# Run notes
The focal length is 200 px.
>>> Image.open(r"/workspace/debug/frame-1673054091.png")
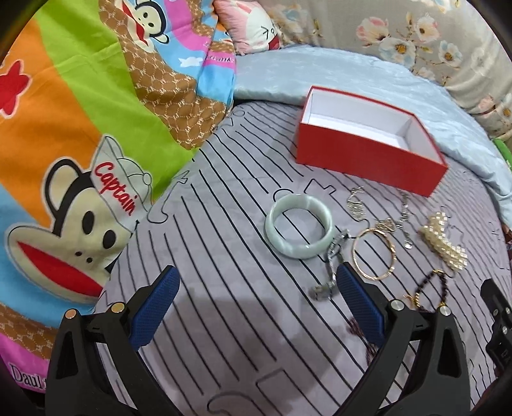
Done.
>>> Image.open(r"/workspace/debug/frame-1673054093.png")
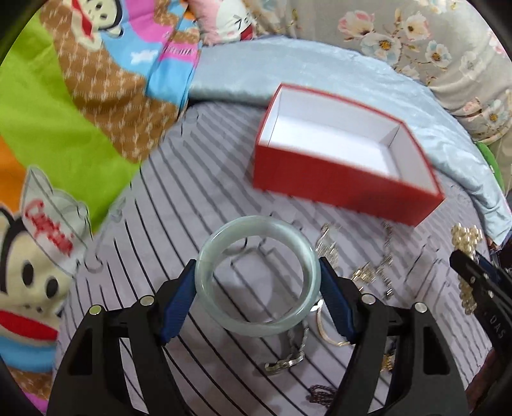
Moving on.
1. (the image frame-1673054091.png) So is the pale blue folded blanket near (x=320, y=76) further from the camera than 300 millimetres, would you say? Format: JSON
{"result": true}
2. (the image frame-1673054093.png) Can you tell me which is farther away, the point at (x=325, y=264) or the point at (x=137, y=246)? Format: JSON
{"result": "point at (x=137, y=246)"}
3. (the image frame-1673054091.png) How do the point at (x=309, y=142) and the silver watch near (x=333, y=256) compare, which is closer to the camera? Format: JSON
{"result": "silver watch near (x=333, y=256)"}
